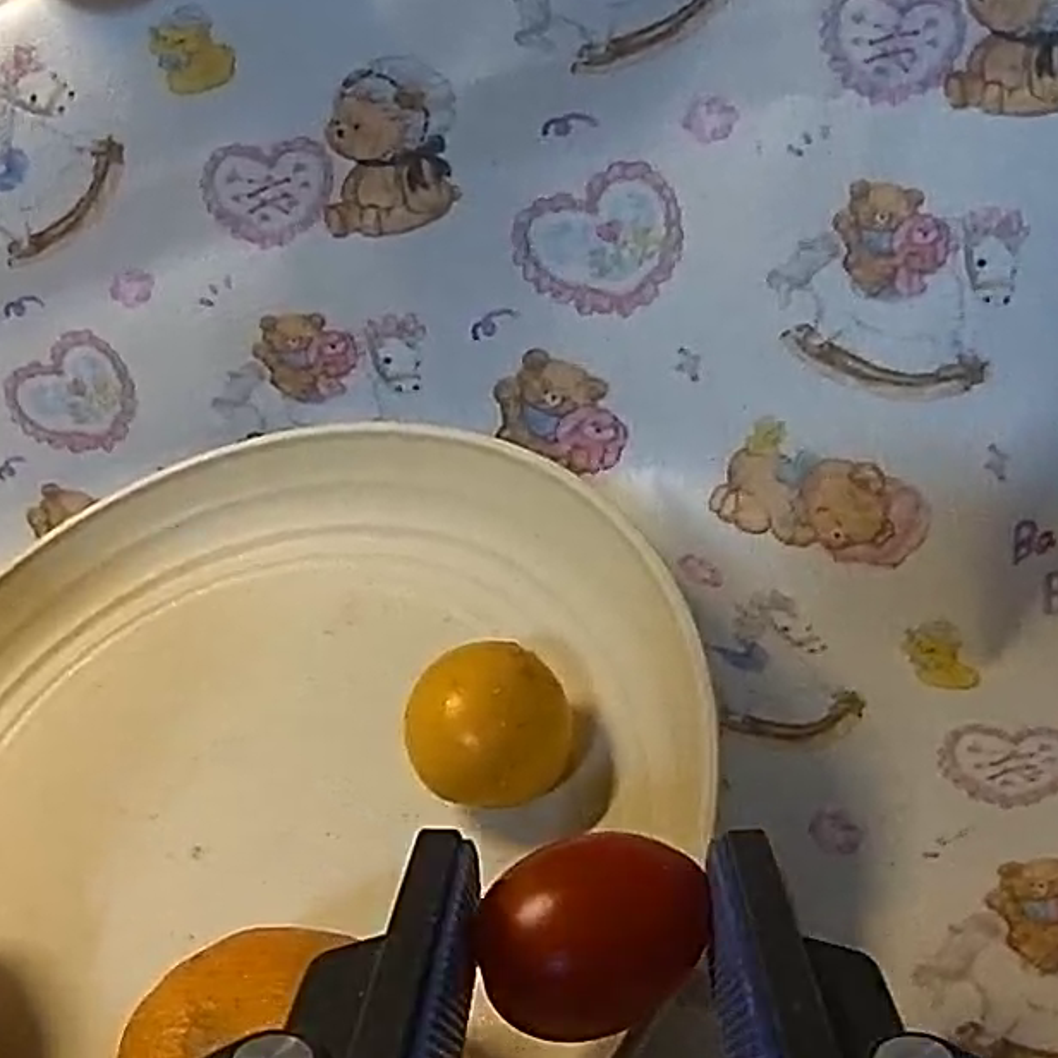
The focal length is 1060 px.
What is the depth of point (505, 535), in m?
0.209
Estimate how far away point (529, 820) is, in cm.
17.4
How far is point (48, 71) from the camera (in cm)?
17.4
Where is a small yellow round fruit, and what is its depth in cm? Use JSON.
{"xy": [490, 713], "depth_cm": 16.5}
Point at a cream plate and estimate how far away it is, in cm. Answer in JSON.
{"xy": [146, 751], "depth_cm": 20.6}
